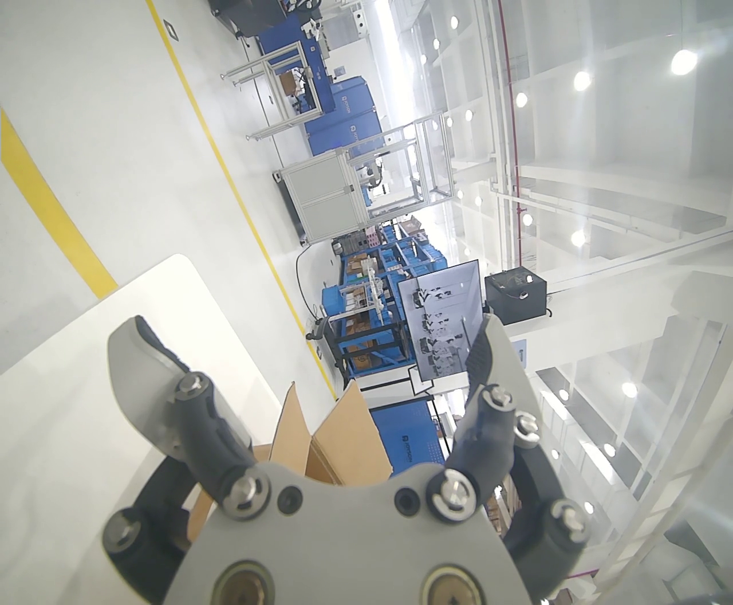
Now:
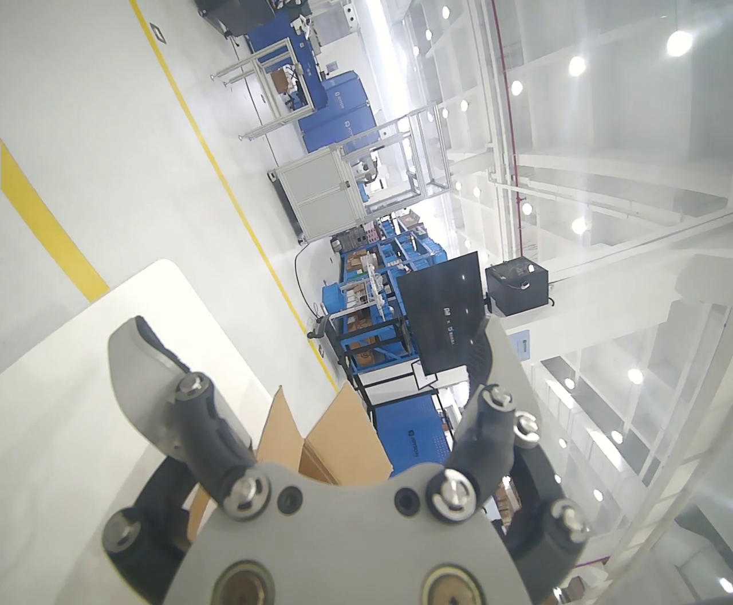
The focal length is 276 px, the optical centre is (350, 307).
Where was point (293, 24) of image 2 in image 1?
[303, 27]
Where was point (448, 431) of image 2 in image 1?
[442, 438]
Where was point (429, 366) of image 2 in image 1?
[425, 372]
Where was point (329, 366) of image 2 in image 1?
[326, 369]
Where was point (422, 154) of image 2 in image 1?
[427, 162]
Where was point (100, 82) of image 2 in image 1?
[112, 76]
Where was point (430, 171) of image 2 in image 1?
[434, 179]
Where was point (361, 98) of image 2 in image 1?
[368, 103]
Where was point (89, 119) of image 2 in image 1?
[100, 112]
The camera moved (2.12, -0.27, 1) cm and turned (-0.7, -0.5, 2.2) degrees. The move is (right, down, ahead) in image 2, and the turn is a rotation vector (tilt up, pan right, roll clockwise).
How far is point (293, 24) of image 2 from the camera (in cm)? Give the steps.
Same point in image 1: (303, 27)
Lens distortion: too large to triangulate
Estimated depth: about 345.6 cm
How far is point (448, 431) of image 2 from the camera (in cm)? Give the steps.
Same point in image 1: (442, 438)
Lens distortion: small
Corrected for the turn = (442, 438) rotated by (0.7, 0.5, -2.2) degrees = (449, 431)
Disparity in x = 449 - 448 = 1 px, too small to triangulate
Estimated depth: about 367.7 cm
